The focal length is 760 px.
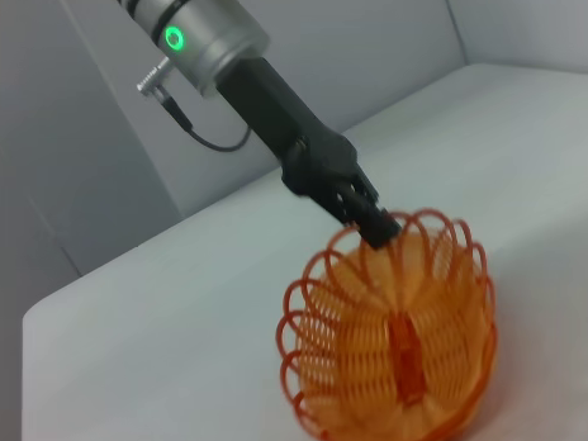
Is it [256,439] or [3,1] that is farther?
[3,1]

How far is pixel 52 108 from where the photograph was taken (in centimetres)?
129.2

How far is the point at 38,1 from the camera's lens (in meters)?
1.251

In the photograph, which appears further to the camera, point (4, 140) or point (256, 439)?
point (4, 140)

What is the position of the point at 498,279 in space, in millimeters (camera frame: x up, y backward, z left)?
(-42, -545, -146)

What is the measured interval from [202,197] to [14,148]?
1.588ft

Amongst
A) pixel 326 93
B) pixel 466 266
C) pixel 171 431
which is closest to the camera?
pixel 466 266

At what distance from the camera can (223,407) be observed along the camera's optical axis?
1.835 feet

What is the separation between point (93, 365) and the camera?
71.5cm

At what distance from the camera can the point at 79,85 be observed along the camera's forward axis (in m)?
1.295

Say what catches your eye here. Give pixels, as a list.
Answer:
- basket (396, 341)

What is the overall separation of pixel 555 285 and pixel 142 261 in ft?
1.727

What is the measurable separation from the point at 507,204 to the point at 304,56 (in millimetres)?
408

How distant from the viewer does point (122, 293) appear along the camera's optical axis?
842 millimetres

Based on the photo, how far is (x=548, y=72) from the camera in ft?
2.811

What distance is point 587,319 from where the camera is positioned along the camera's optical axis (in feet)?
1.536

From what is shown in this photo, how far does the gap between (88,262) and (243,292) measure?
2.432 ft

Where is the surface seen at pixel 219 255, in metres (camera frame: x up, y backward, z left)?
(-0.037, -0.813, 0.079)
